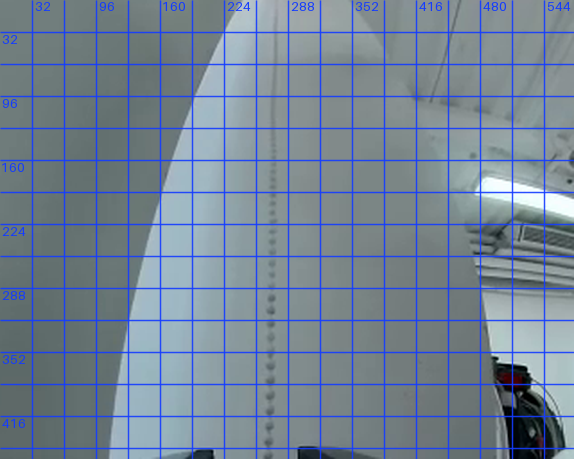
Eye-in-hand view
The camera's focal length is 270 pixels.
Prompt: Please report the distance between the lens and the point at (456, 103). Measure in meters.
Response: 1.58

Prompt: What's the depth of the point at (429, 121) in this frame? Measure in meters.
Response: 1.62

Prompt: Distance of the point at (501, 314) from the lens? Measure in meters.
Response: 2.49

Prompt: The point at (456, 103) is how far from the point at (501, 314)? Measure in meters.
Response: 2.23

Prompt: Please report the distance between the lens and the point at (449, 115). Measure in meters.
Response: 1.61

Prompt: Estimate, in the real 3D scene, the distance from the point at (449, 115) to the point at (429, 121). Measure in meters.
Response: 0.14

